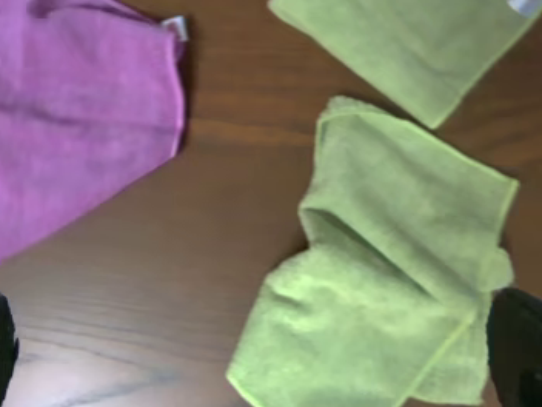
**To close the sideways distance to the small white tag at (522,0), should the arm shift left or right as seen by the wrist camera?
A) left
B) right**
B

**If the small white tag at (522,0) were moved across to the opposite side of the gripper, which way would it go in the image, right or left?
A) left
B) right**
A

